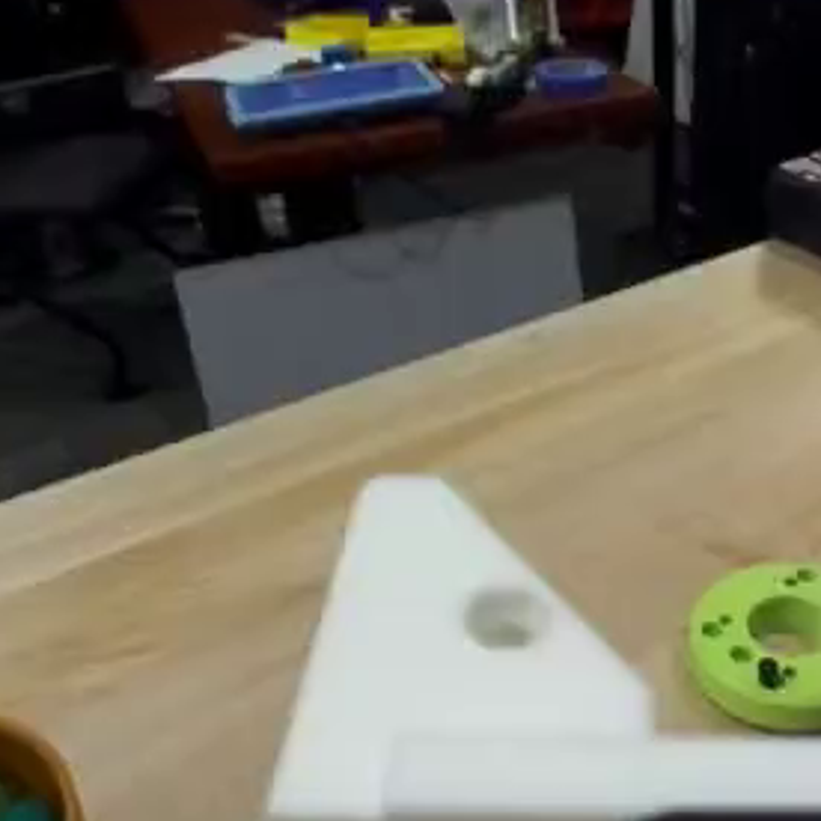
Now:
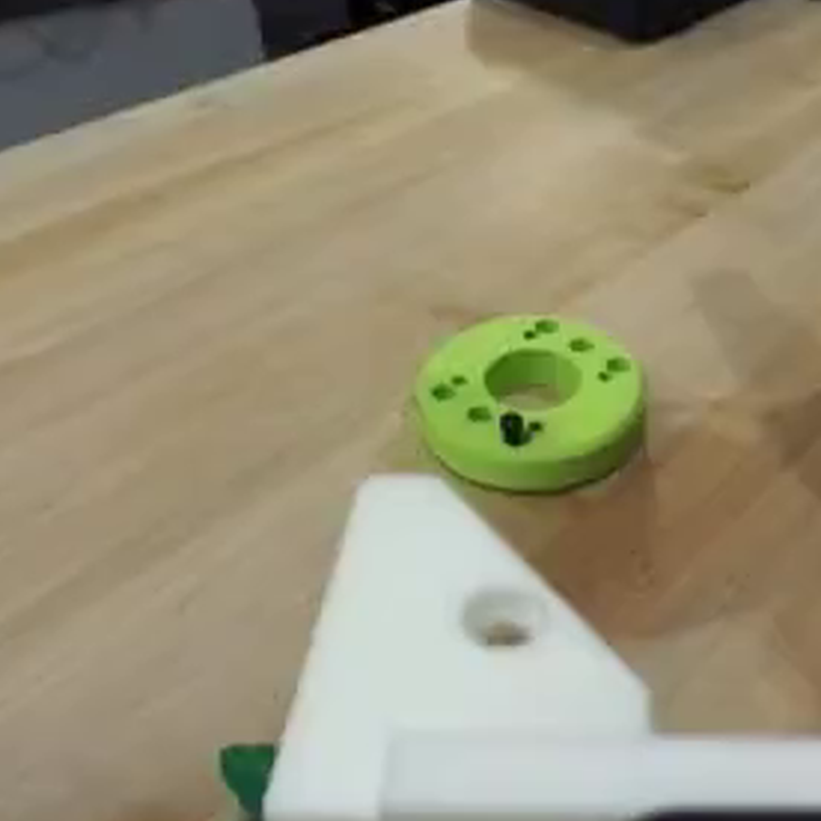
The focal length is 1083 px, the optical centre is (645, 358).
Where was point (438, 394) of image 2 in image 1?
[707, 631]
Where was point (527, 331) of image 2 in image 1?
[789, 578]
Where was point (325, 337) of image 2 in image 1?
[615, 563]
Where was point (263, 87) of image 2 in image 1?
[575, 326]
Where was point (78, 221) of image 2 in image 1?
[428, 440]
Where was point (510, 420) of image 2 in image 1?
[767, 664]
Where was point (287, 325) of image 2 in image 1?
[584, 549]
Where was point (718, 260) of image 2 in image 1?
out of view
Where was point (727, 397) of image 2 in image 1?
out of view
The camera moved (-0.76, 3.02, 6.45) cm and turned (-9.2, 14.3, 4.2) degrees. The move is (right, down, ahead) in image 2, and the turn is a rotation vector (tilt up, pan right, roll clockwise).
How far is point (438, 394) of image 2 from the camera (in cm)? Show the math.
Same point in image 1: (707, 631)
Lens distortion: small
With the camera's turn undone = (707, 631) rotated by (9.2, -14.3, -4.2) degrees = (449, 458)
Disparity in y = 458 - 394 = 64 px
Pixels from centre = 458 - 358 = 100 px
Depth = (focal length * move down - pixels from centre * move ahead) / disparity = (1083 * 3.02 - 100 * 6.45) / 64 = (3270.66 - 645) / 64 = 2625.66 / 64 = 41.0 cm
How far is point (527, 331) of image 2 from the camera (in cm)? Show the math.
Same point in image 1: (789, 578)
Lens distortion: small
With the camera's turn undone = (789, 578) rotated by (9.2, -14.3, -4.2) degrees = (526, 399)
Disparity in y = 399 - 331 = 68 px
Pixels from centre = 399 - 358 = 41 px
Depth = (focal length * move down - pixels from centre * move ahead) / disparity = (1083 * 3.02 - 41 * 6.45) / 68 = (3270.66 - 264.45) / 68 = 3006.21 / 68 = 44.2 cm
